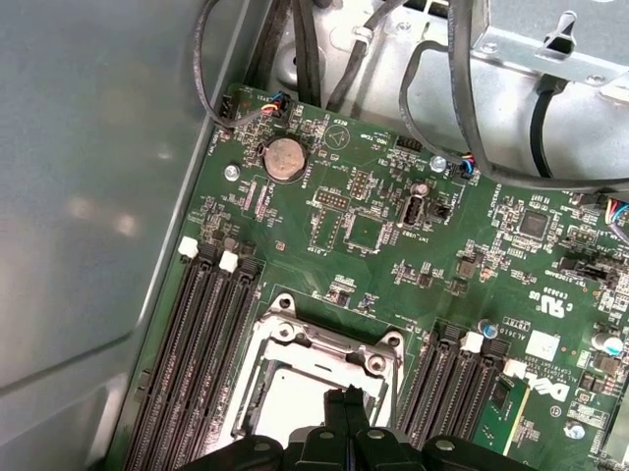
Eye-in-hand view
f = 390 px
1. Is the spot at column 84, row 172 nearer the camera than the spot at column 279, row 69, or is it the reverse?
spot at column 84, row 172
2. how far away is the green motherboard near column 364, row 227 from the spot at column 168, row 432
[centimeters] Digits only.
14.4
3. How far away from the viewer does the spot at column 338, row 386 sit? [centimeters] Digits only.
18.3
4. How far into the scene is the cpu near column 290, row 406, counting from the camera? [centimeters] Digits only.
18.4
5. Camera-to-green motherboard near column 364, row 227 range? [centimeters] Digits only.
18.9
